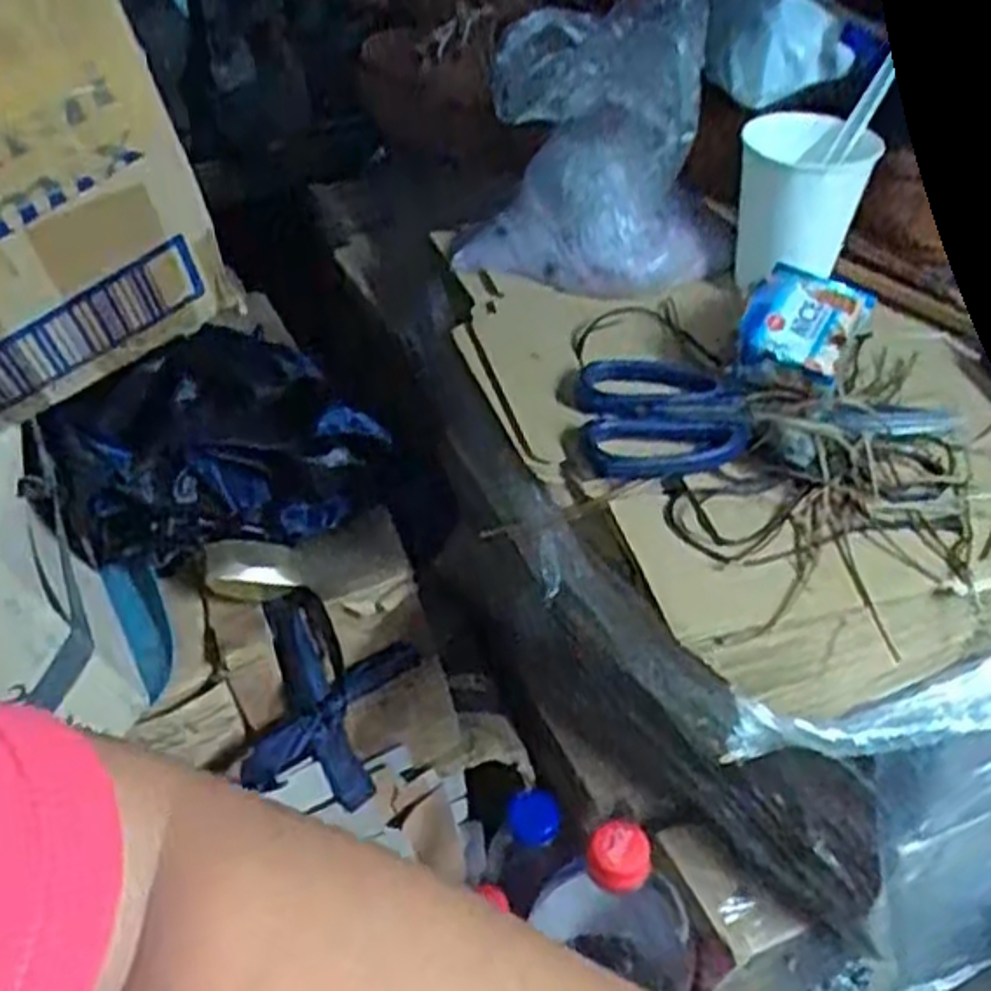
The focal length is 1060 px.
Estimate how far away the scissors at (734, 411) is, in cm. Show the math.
Opposite edges: (578, 429), (955, 429)
Real span across the view ≈ 17.8 cm
Span in the image = 955 - 578 = 377 px
Depth = focal length * real span / span in the image = 1060 * 17.8 / 377 = 50.0 cm
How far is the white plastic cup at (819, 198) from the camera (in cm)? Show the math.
Opposite edges: (813, 112), (813, 275)
Real span across the view ≈ 8.8 cm
Span in the image = 275 - 112 = 163 px
Depth = focal length * real span / span in the image = 1060 * 8.8 / 163 = 57.2 cm
